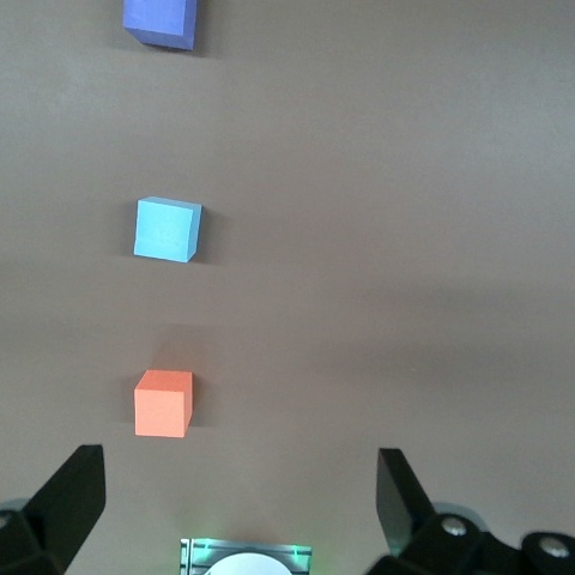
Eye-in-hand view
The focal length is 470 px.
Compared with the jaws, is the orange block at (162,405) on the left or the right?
left
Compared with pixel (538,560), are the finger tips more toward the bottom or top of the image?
top
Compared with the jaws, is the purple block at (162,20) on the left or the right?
left
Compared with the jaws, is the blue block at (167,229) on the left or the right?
left
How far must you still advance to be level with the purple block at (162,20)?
around 319 millimeters
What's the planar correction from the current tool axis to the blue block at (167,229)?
left by 104 millimeters; up by 85 millimeters
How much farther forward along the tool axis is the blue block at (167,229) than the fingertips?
around 352 millimeters
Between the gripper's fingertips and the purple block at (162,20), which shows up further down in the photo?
the gripper's fingertips
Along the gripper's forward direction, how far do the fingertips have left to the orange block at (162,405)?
around 389 millimeters
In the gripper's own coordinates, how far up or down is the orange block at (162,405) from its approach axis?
down by 127 millimeters
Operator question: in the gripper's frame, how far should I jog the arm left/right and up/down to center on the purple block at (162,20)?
left by 97 millimeters; up by 286 millimeters
